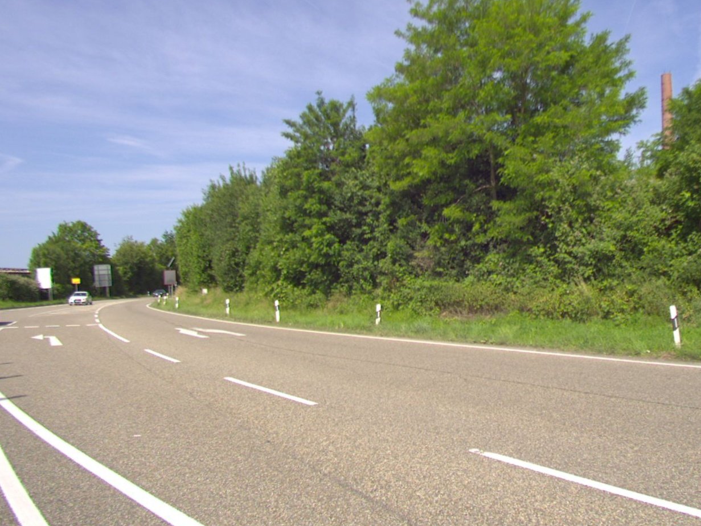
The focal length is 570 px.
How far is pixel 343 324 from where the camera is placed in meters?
21.0

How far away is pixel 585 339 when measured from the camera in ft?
41.4

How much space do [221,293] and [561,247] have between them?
35945 mm

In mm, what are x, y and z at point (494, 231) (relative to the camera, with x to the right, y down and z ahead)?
(5177, -1100, 19957)

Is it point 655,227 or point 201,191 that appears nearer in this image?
point 655,227

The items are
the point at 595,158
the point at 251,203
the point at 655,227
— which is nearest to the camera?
the point at 655,227

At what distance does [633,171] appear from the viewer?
53.9 feet

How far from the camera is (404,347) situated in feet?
47.8

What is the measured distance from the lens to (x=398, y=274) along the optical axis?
73.9ft

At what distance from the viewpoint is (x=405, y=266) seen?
74.6 ft

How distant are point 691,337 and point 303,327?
14.9 m

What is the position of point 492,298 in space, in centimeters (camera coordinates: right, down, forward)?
(467, 115, 1831)

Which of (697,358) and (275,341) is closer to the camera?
(697,358)

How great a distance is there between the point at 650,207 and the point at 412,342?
300 inches

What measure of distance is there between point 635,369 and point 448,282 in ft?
38.7

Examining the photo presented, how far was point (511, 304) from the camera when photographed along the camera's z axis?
17709mm

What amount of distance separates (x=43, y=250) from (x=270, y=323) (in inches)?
2681

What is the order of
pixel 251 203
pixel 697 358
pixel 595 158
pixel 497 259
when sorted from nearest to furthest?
pixel 697 358 < pixel 595 158 < pixel 497 259 < pixel 251 203

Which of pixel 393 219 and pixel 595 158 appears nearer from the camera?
pixel 595 158

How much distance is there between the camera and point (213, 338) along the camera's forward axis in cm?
1937

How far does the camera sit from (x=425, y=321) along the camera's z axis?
63.2 ft

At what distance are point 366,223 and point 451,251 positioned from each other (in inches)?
202

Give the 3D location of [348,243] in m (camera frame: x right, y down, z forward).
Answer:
(-0.06, -0.89, 26.40)
